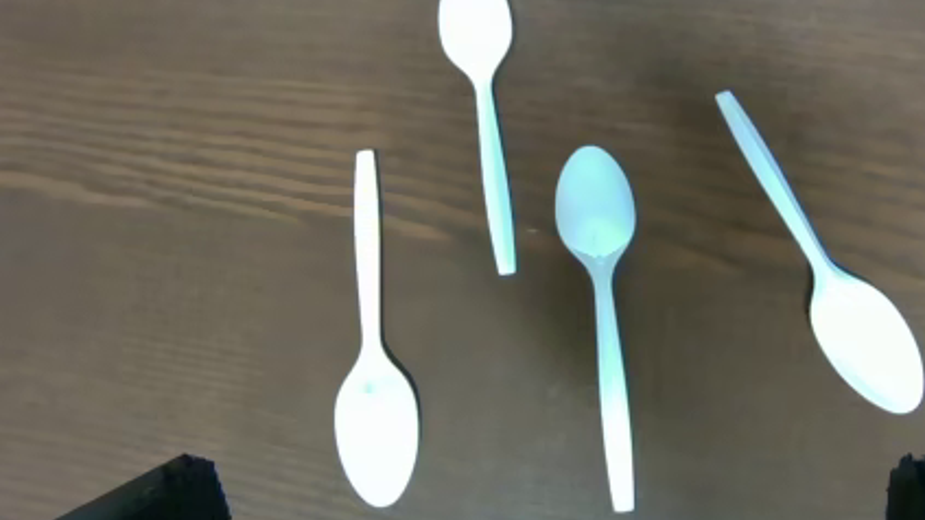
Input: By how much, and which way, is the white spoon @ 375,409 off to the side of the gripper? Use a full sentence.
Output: The horizontal offset in the image from the tool tip to the white spoon @ 375,409 is 7.6 cm to the left.
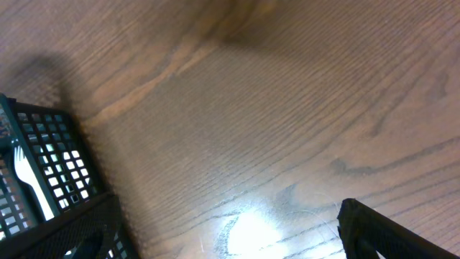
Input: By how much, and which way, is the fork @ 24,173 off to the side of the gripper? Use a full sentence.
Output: The horizontal offset in the image from the tool tip to the fork @ 24,173 is 27.1 cm to the left.
